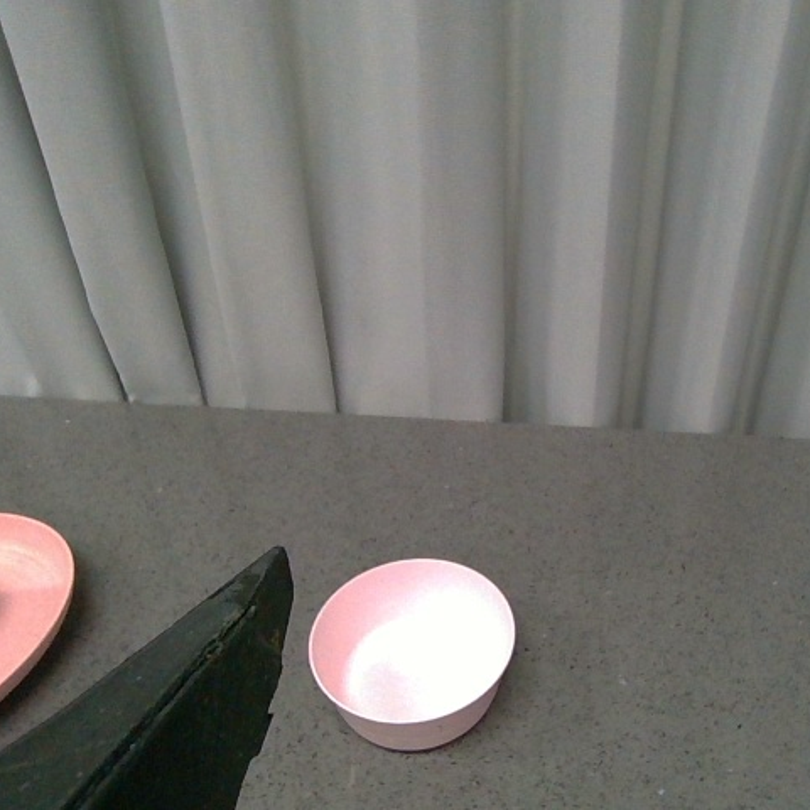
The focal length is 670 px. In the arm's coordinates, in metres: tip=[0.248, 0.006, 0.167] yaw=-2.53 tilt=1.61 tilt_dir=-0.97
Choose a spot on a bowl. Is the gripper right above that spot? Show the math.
Bowl: at (409, 652)
Spot straight below the gripper: below the image
Gap right in the image ~ -0.072 m
Gap up in the image ~ 0.245 m
Image right, in the arm's axes = (cos(yaw), sin(yaw)) = (cos(-2.53), sin(-2.53)) = (-0.819, -0.574)
Image up, in the arm's axes = (-sin(yaw), cos(yaw)) = (0.574, -0.819)
Move = gap right * image right + gap up * image up = -0.072 * (-0.819, -0.574) + 0.245 * (0.574, -0.819) = (0.200, -0.159) m
Target = tip + move = (0.248, 0.006) + (0.200, -0.159) = (0.448, -0.153) m
Length of the move = sqrt(0.200**2 + (-0.159)**2) = 0.256 m
Lined up (within 0.02 m)? 0.256 >= 0.02, so no
